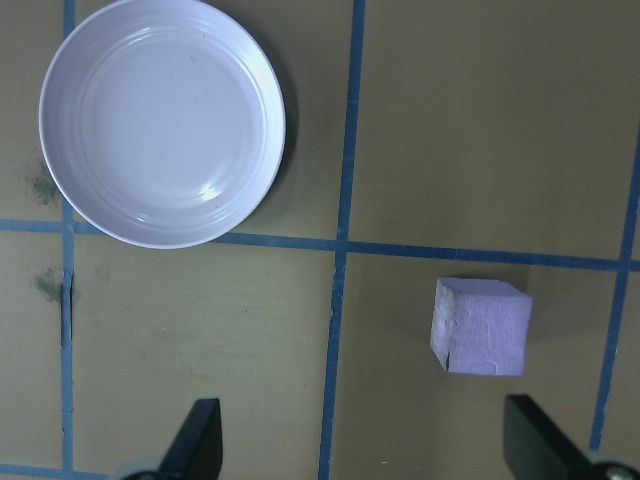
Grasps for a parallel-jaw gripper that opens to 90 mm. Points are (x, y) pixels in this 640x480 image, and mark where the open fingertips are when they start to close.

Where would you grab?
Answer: [[424, 311], [529, 328]]

